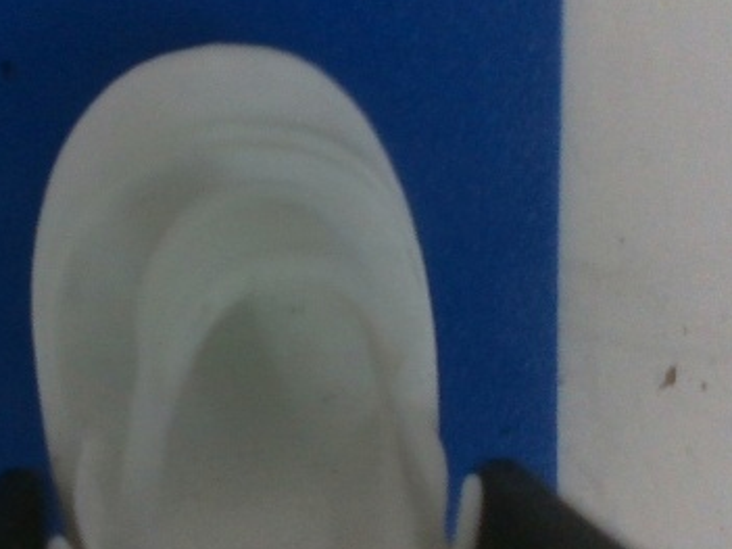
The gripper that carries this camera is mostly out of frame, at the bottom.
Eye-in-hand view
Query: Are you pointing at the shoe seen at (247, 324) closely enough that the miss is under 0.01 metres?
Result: No.
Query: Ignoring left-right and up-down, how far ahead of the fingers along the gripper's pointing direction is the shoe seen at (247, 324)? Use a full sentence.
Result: Only counting the approach direction, the shoe seen at (247, 324) is forward of the fingertip plane by 0.4 inches.
